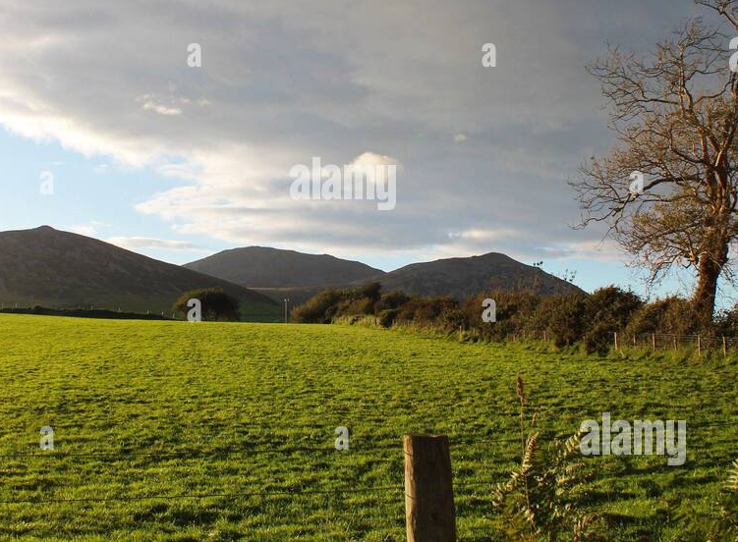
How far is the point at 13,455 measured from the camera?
15.1 m

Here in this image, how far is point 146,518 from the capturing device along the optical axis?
1091cm

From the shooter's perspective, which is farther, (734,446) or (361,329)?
(361,329)

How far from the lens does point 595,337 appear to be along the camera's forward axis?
36107 millimetres

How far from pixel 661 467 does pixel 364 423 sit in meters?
7.30

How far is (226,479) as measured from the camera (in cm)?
1331

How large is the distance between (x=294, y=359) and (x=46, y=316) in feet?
147

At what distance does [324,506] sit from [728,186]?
29382mm

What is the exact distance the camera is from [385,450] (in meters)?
15.5

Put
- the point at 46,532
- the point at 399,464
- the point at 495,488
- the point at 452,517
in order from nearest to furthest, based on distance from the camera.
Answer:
1. the point at 452,517
2. the point at 495,488
3. the point at 46,532
4. the point at 399,464

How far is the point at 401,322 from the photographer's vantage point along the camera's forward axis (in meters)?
60.9

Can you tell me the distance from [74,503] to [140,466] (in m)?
2.70

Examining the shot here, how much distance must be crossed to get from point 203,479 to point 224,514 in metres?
2.35

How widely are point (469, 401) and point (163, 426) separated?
896 cm

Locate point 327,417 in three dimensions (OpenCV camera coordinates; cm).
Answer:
(-111, 386, 1941)

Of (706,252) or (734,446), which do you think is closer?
(734,446)

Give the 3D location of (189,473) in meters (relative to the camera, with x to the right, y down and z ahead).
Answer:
(-3.38, 3.78, 13.71)

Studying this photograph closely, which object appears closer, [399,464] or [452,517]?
[452,517]

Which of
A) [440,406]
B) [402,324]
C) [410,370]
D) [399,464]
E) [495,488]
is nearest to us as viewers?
[495,488]

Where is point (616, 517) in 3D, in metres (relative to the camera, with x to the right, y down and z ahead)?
(3.45, 3.45, 10.54)

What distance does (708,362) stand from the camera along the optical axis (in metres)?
30.1

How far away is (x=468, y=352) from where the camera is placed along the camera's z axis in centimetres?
3725

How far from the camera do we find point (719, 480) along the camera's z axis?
1253 cm
